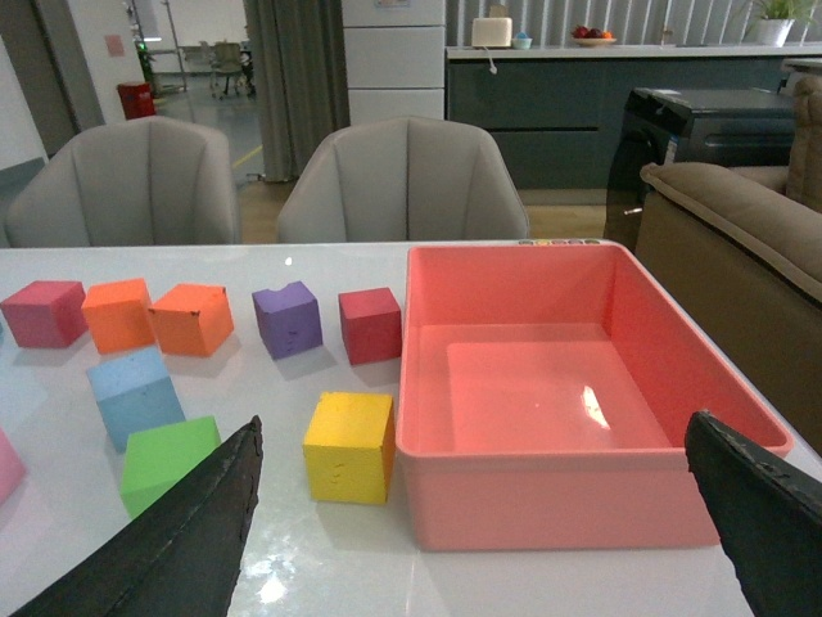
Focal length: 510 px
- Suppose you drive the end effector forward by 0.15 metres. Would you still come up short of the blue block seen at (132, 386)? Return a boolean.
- True
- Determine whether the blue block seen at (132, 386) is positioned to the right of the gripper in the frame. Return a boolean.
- False
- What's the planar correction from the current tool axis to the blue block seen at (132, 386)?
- 0.249 metres to the left, 0.203 metres down
